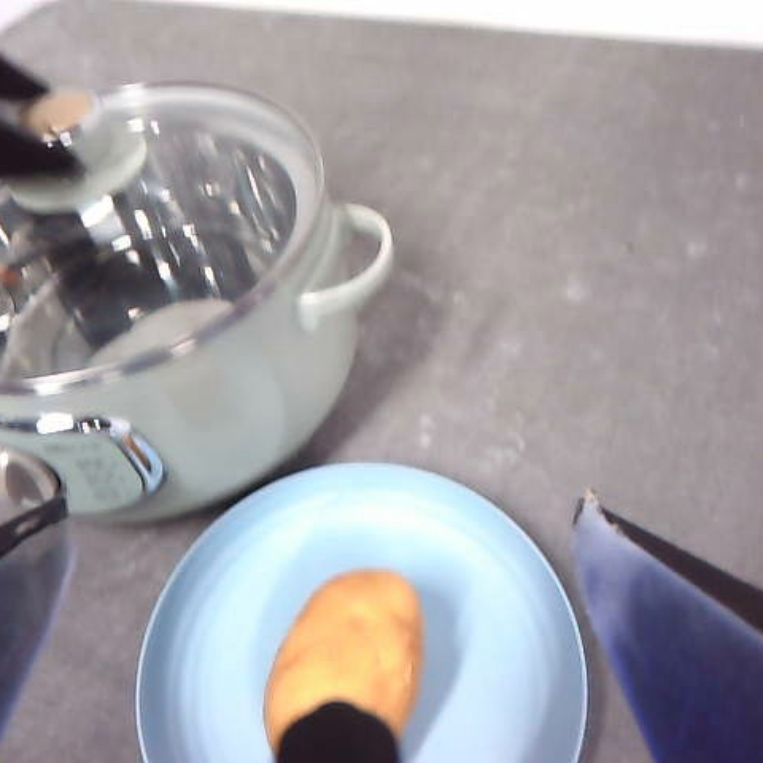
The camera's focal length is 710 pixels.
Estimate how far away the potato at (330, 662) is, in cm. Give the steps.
True span ≈ 6.1 cm
Edges: (274, 662), (420, 662)
Span in the image = 420 − 274 = 146 px
Depth = focal length × true span / span in the image = 710 × 6.1 / 146 = 29.7 cm
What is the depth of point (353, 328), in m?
0.416
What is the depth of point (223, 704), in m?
0.339
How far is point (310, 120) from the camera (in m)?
0.655
